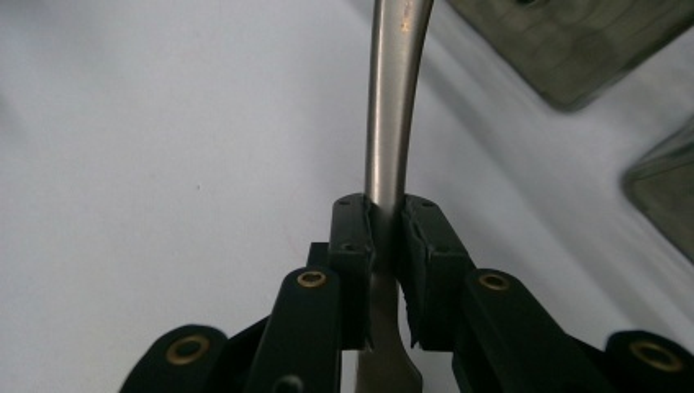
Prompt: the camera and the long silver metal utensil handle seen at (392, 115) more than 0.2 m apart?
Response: Nope.

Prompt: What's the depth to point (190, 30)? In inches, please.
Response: 6.5 in.

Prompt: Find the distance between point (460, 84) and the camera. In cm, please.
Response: 14.7 cm.

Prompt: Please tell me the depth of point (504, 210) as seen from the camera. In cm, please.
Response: 13.7 cm.

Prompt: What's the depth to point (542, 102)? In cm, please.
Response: 14.3 cm.

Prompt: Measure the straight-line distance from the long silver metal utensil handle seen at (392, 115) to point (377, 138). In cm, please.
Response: 0.6 cm.

